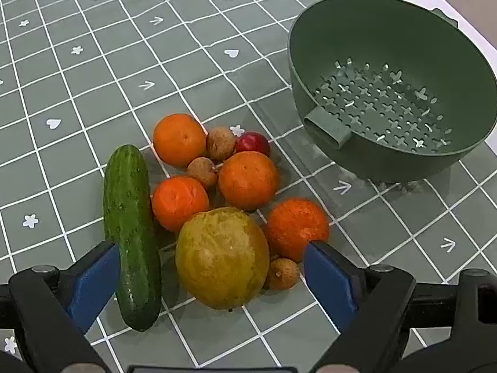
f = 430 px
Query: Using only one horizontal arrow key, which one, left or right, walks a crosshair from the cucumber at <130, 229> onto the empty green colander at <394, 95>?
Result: Right.
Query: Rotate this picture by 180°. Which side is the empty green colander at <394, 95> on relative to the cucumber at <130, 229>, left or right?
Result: Left.
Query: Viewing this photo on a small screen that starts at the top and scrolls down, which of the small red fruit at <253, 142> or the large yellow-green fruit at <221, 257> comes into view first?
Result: The small red fruit.
